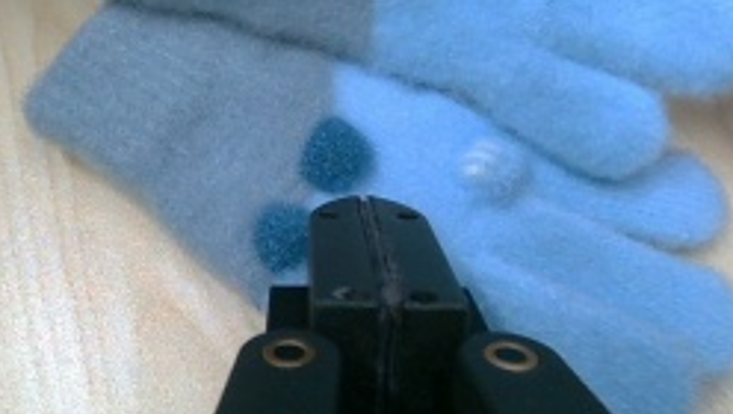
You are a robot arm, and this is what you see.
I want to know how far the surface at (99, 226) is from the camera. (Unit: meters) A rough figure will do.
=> From where the picture was taken, the surface at (99, 226) is about 0.13 meters away.
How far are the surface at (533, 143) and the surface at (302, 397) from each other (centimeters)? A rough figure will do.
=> Measured in 3D, the distance from the surface at (533, 143) to the surface at (302, 397) is 6 centimeters.
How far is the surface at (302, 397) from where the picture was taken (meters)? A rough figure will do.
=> The surface at (302, 397) appears at a camera distance of 0.06 meters.
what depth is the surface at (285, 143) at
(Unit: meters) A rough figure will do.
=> In camera coordinates, the surface at (285, 143) has a depth of 0.11 meters.
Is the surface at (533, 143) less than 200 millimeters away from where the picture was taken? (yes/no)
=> yes
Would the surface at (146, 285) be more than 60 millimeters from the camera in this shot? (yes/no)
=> yes
